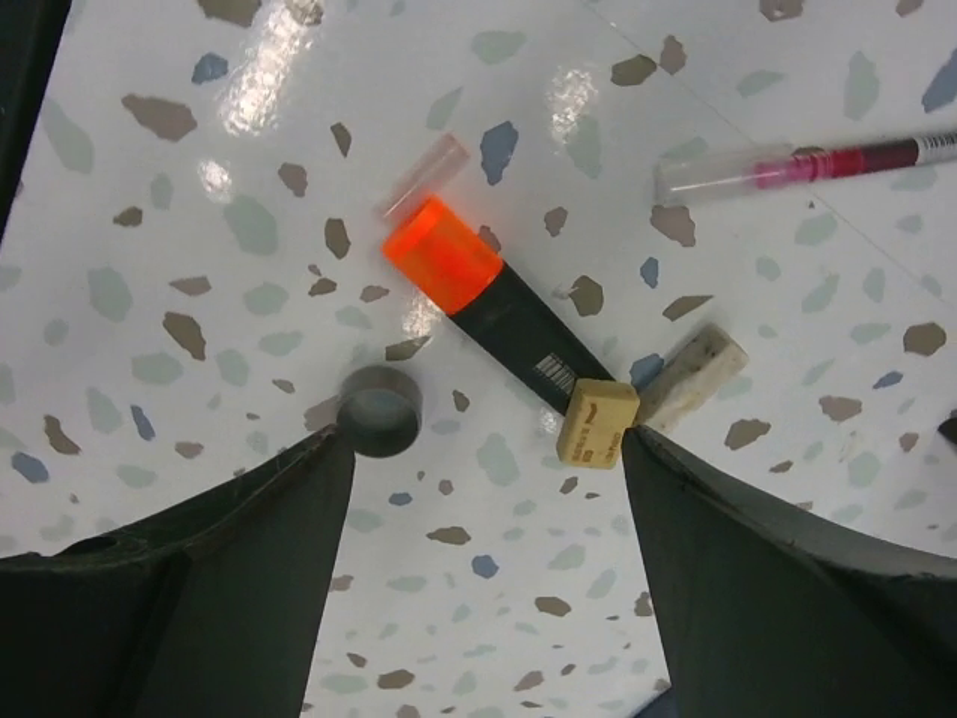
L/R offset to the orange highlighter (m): 0.003 right
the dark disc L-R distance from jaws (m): 0.041 left
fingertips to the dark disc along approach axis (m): 0.048
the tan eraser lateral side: right
